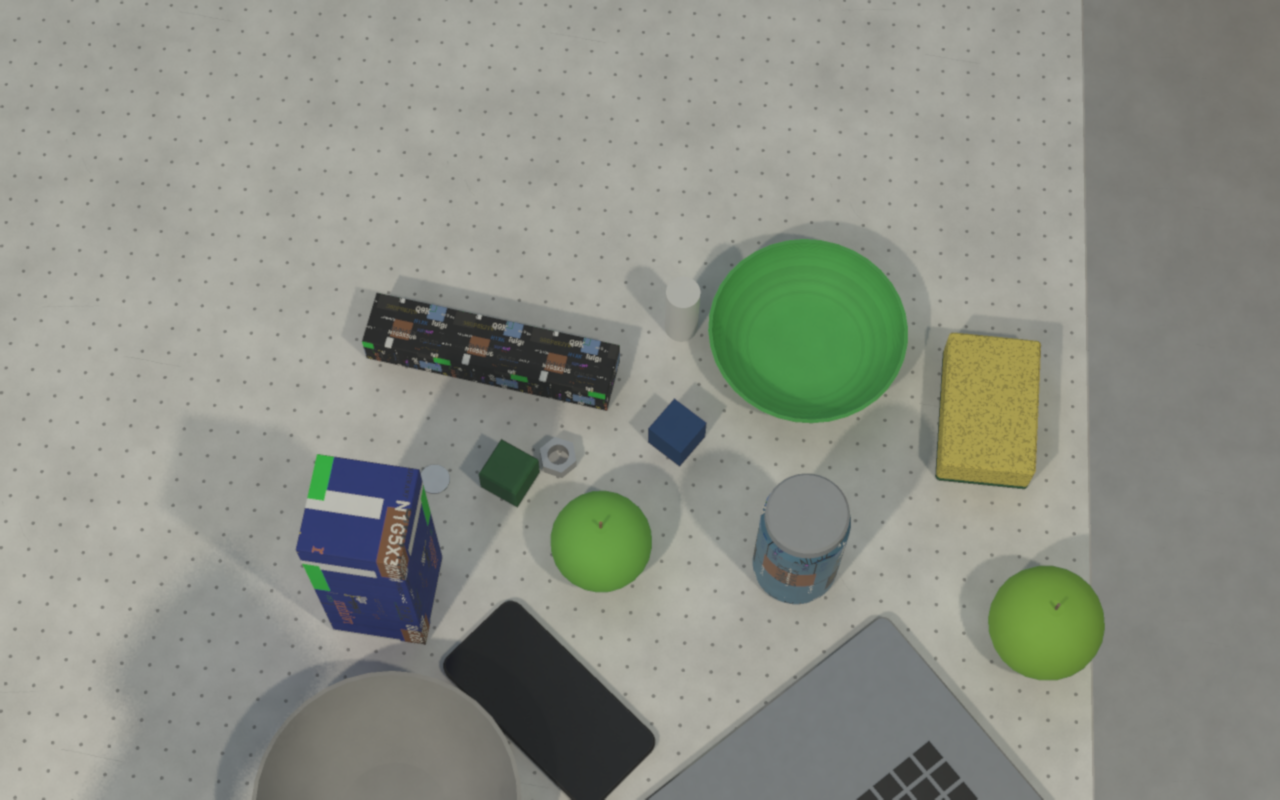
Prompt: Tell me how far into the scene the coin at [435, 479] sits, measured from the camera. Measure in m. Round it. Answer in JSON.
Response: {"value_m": 1.7}

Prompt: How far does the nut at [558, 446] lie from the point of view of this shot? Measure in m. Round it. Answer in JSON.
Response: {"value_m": 1.7}

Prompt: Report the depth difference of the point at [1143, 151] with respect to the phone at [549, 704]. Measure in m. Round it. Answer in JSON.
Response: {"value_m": 0.9}

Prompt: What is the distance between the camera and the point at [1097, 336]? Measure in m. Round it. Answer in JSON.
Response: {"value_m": 2.4}

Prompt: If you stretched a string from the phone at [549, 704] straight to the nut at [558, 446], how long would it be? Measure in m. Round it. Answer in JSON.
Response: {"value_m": 0.2}

